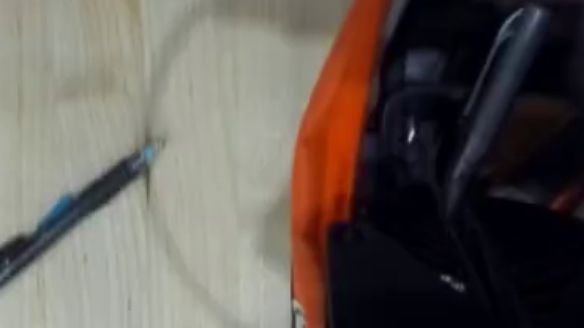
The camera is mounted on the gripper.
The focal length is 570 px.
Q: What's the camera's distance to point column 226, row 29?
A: It's roughly 26.1 centimetres from the lens.
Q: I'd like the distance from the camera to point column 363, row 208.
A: That's 17.9 centimetres.
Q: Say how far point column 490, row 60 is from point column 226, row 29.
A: About 12.3 centimetres.
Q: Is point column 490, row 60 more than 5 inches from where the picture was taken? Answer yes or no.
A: yes
